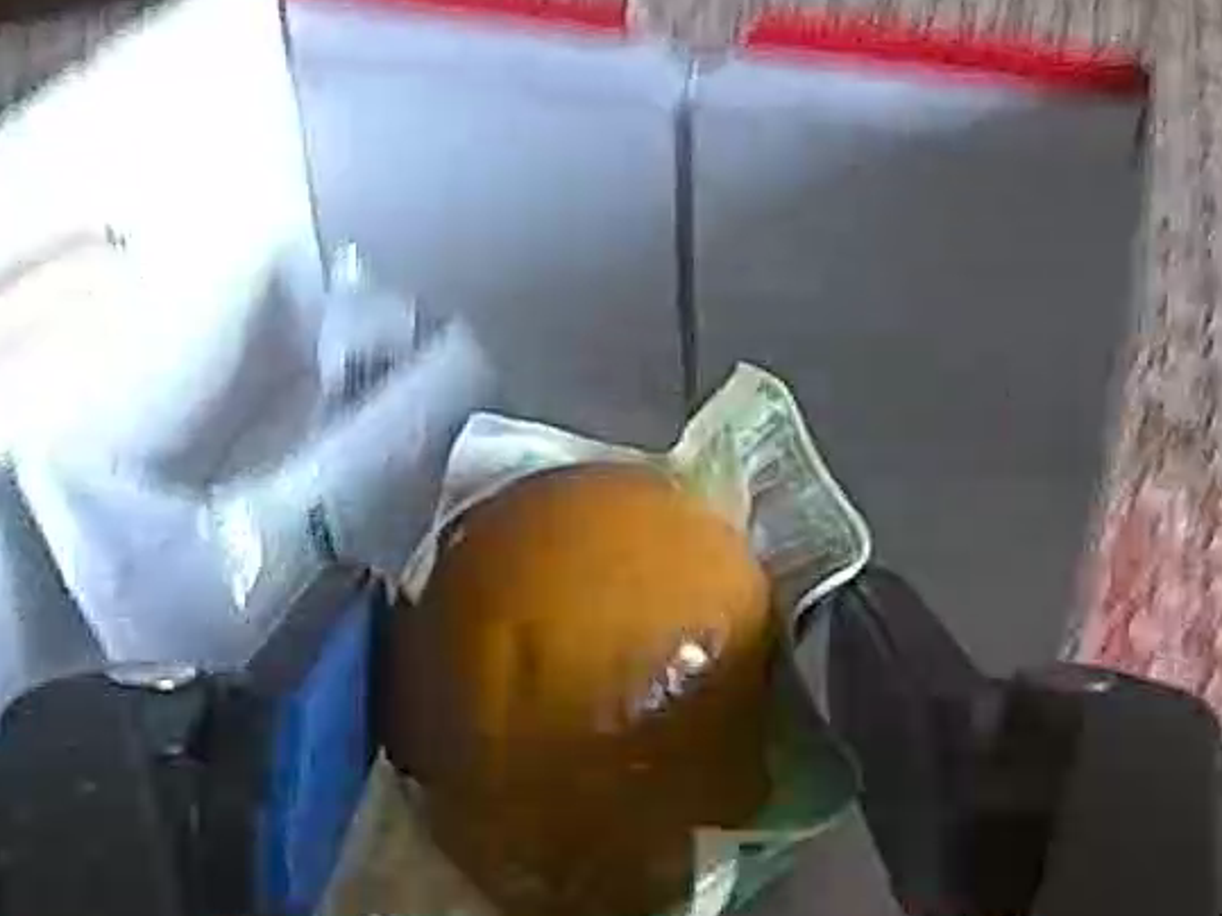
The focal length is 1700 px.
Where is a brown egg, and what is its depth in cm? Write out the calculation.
Location: (579, 674)
Edge pixels: (487, 497), (690, 874)
Span in pixels = sqrt((690 - 487)^2 + (874 - 497)^2) = 428 px
Actual span ≈ 3.2 cm
Distance = focal length * actual span / span in pixels = 1700 * 3.2 / 428 = 12.7 cm
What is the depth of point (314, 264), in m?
0.427
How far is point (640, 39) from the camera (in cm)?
36.4
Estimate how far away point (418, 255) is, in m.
0.416
